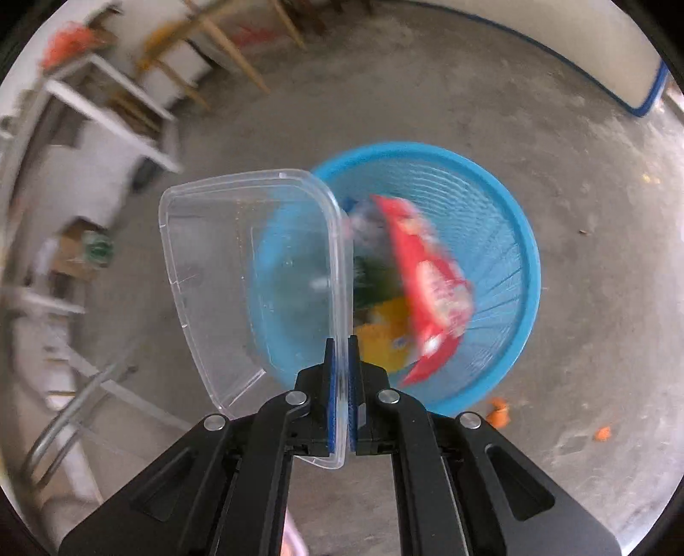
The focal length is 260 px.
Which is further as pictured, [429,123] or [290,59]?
[290,59]

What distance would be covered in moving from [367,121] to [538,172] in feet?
1.279

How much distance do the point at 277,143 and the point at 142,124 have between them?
3.538 feet

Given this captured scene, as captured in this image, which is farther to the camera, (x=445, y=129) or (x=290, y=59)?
(x=290, y=59)

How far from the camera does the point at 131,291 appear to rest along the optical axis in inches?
29.44

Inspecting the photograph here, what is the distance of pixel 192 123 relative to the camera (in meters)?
0.903

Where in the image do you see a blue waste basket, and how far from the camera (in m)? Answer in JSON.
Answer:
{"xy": [505, 205], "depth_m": 0.183}

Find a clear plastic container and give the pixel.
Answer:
[240, 274]

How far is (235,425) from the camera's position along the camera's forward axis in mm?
63

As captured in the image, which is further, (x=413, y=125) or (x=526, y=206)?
(x=413, y=125)

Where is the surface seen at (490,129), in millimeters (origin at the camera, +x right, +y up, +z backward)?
(320, 324, -417)

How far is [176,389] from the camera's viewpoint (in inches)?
21.74

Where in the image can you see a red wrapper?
(428, 274)

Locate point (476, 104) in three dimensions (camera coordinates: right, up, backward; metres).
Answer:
(0.315, 0.409, -0.440)

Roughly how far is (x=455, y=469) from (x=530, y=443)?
403 millimetres

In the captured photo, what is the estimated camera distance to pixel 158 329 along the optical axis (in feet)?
2.073

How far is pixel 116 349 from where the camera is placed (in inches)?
28.63

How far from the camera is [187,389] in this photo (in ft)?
1.767

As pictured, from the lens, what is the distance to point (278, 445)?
52 millimetres

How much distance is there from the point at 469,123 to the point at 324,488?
780mm
